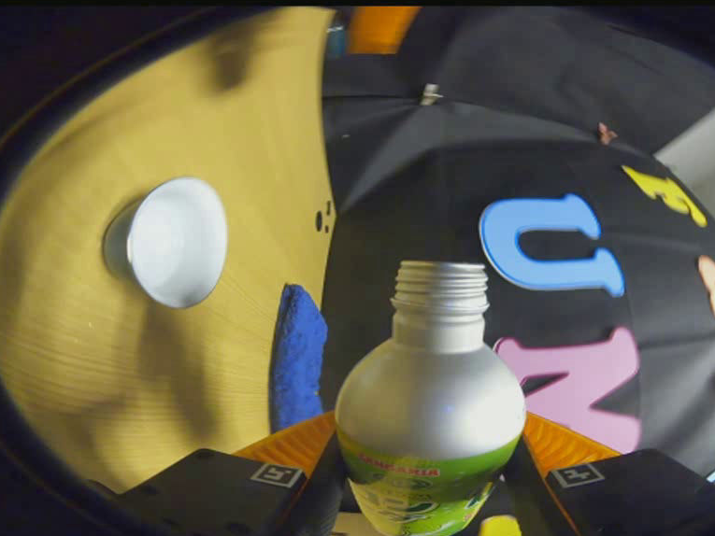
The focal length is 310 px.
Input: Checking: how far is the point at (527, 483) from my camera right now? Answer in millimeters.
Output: 59 millimeters
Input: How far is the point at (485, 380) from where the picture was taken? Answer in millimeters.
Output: 77 millimeters
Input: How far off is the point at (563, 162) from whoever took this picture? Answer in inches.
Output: 20.3 inches
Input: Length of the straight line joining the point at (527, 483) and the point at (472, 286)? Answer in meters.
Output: 0.079 meters
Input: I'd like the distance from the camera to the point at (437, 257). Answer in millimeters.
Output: 569 millimeters
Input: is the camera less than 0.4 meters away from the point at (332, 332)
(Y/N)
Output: N
